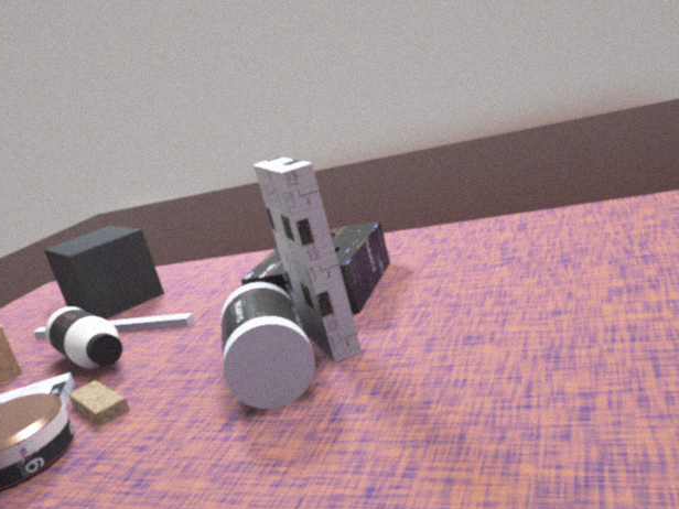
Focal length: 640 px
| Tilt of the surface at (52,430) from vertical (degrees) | 0 |
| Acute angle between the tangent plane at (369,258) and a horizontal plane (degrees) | 90 |
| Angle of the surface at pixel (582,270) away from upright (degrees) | 90 |
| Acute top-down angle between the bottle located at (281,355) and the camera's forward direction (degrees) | 7 |
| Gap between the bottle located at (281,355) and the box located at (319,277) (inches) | 0.2 |
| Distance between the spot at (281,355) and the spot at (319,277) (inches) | 2.7 |
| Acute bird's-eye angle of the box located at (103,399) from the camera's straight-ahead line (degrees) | 38 |
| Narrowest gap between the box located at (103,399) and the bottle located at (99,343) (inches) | 1.1 |
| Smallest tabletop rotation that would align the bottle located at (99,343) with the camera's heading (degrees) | 36 |
